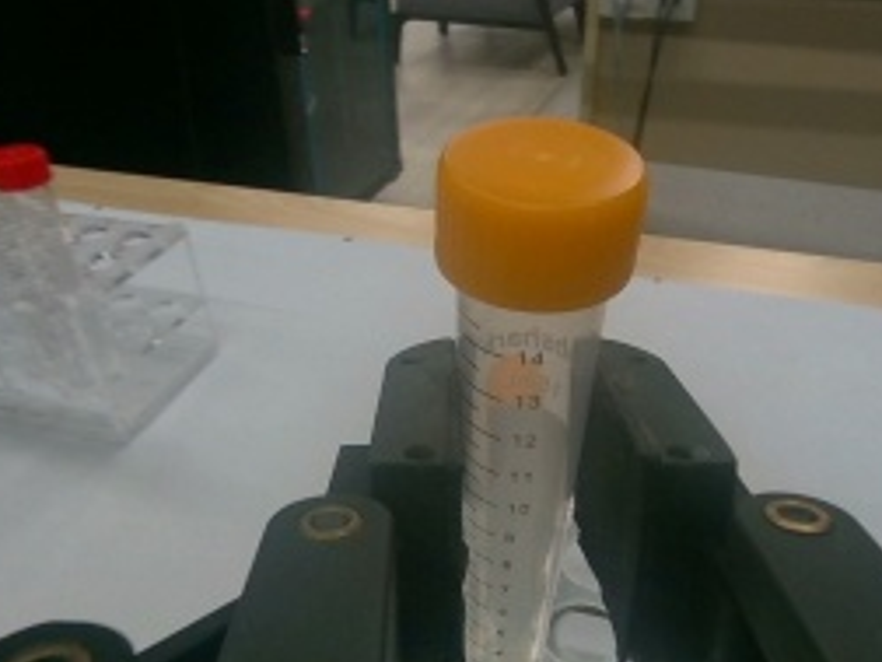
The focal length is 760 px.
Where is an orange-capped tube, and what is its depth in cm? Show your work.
Location: (540, 183)
Opposite edges: (439, 215), (642, 215)
Size in the image = 642 - 439 = 203 px
Physical size ≈ 1.8 cm
Distance = focal length · physical size / size in the image = 760 · 1.8 / 203 = 6.7 cm
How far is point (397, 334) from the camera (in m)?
0.414
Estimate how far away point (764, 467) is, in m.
0.327
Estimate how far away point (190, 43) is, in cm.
138.9
